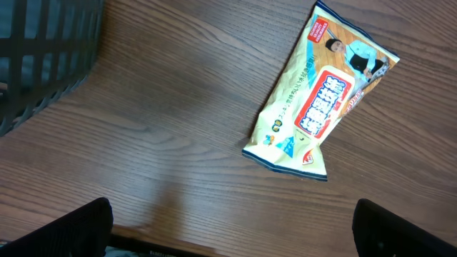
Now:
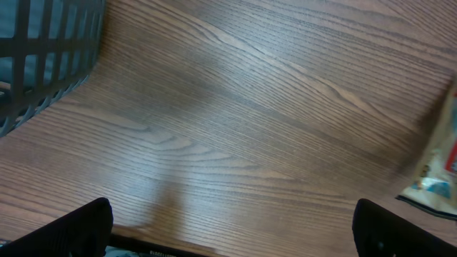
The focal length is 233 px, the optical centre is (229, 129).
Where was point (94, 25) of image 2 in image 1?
[92, 25]
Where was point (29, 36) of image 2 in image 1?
[26, 36]
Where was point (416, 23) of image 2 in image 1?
[415, 22]
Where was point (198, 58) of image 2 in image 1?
[197, 58]
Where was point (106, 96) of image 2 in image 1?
[104, 96]
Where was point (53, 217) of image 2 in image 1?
[53, 217]
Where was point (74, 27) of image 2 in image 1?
[72, 27]
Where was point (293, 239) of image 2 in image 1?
[293, 239]
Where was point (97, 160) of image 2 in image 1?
[96, 161]
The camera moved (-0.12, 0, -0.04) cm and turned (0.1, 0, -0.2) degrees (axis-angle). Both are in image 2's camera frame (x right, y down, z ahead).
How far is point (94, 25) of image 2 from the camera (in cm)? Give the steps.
Match in image 1: (92, 25)
Lens distortion: small
With the camera's turn undone = (92, 25) rotated by (-0.1, 0, 0.2) degrees = (92, 25)
Parallax in x = 92 - 94 = -2 px, too small to triangulate
Depth ≈ 24.6 cm
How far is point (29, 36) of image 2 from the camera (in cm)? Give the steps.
Match in image 1: (26, 36)
Lens distortion: small
With the camera's turn undone = (26, 36) rotated by (-0.1, 0, 0.2) degrees = (26, 36)
Parallax in x = 26 - 29 = -3 px, too small to triangulate
Depth ≈ 13.4 cm
